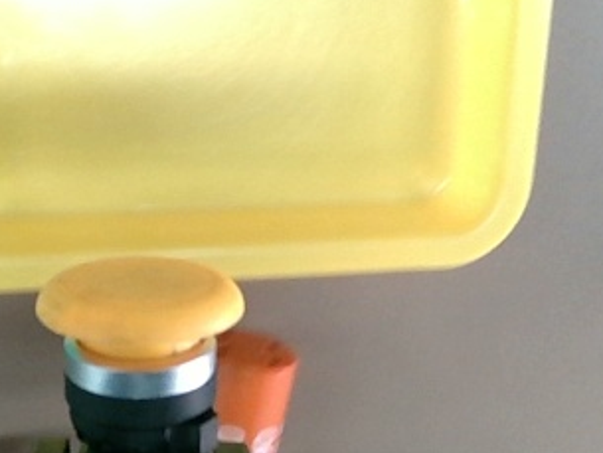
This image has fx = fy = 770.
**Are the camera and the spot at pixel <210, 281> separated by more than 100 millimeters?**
yes

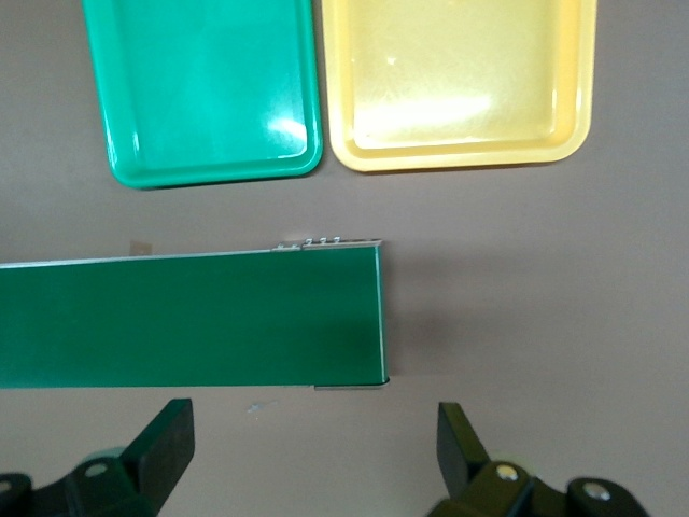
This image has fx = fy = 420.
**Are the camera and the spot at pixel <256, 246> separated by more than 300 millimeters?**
yes

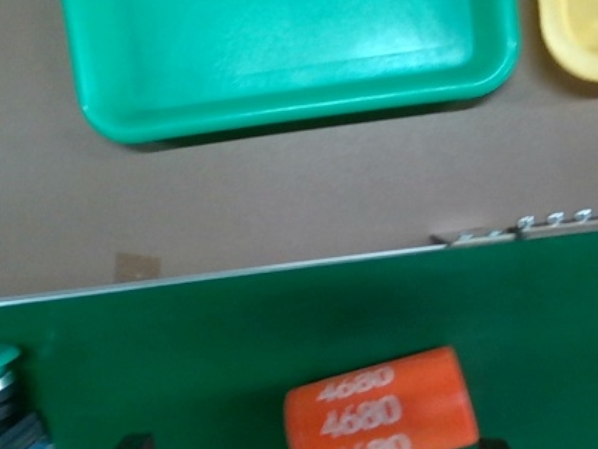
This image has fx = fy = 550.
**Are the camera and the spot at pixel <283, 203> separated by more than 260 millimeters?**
yes

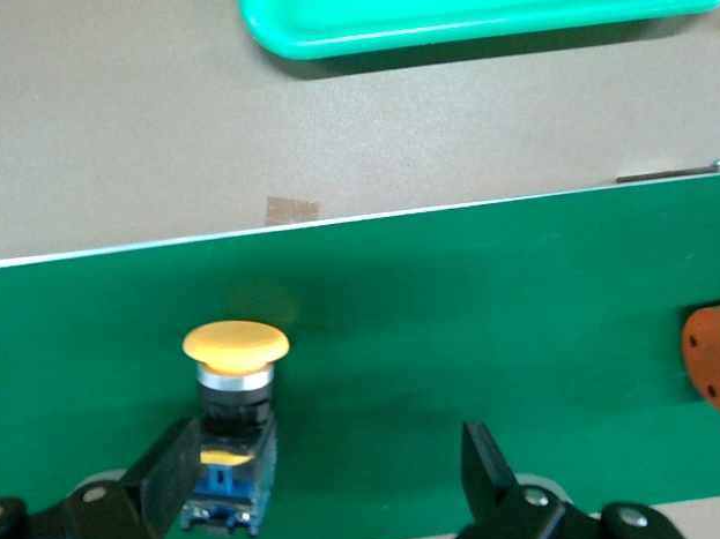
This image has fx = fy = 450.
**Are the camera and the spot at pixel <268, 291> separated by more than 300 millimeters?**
no

